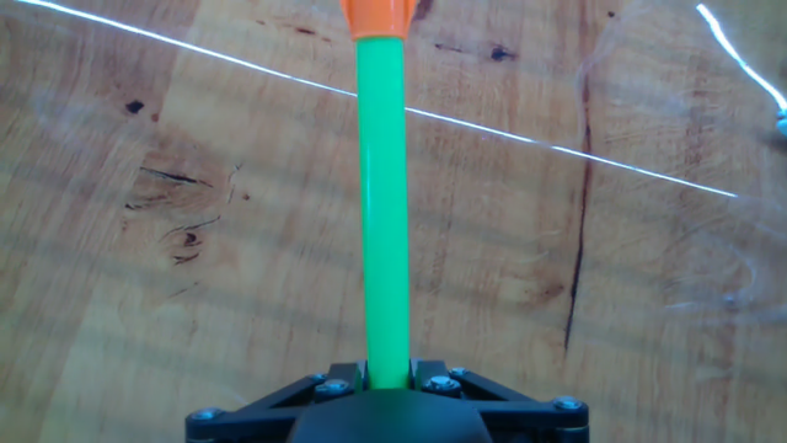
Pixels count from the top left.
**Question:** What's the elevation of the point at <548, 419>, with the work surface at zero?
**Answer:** Its height is 21.0 centimetres.

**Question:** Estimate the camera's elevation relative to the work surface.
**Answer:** The camera is at 32.9 centimetres.

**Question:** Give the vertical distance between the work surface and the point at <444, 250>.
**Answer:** Its height is 0.0 centimetres.

